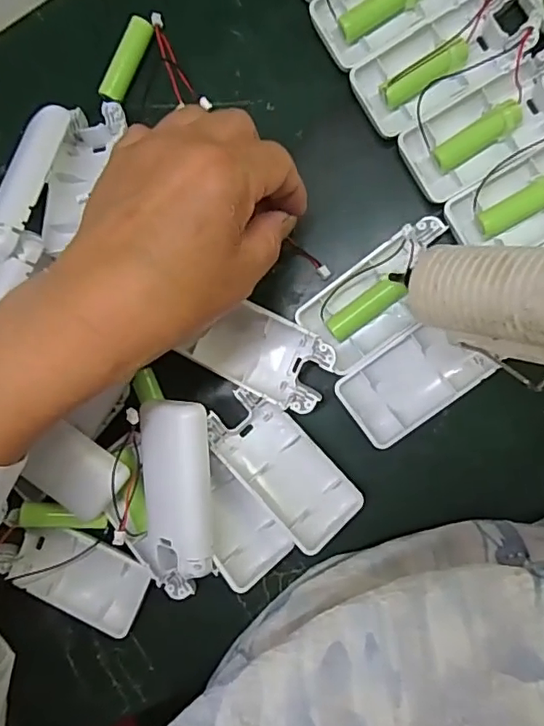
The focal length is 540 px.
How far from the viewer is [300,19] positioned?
1.018 ft

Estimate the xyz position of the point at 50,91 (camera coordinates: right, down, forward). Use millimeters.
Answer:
(-137, -169, 333)

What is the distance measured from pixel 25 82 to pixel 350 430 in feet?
0.968

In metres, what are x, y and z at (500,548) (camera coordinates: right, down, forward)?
(0.114, 0.092, 0.275)

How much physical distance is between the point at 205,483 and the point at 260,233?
132mm

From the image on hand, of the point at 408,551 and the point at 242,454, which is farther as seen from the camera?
the point at 242,454

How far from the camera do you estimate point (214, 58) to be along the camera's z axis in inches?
12.67

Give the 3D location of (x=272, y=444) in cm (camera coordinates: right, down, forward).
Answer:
(0.0, 4.7, 31.7)

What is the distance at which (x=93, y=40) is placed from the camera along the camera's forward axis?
12.84 inches

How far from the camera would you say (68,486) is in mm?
304

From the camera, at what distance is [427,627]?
0.199 meters

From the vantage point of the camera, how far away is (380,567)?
0.904ft

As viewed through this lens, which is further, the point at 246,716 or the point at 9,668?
the point at 9,668

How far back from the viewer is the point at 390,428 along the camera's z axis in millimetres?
305

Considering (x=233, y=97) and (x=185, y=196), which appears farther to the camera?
(x=233, y=97)

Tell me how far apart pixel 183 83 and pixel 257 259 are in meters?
0.150

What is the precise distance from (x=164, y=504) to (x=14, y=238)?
161 mm

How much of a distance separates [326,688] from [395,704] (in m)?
0.024

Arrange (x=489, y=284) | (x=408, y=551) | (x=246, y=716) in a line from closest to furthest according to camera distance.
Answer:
(x=246, y=716)
(x=489, y=284)
(x=408, y=551)

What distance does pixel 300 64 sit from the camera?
313mm

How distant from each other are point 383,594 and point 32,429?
147 millimetres

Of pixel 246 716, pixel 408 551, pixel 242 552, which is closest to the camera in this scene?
pixel 246 716

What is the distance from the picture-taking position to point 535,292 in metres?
0.209
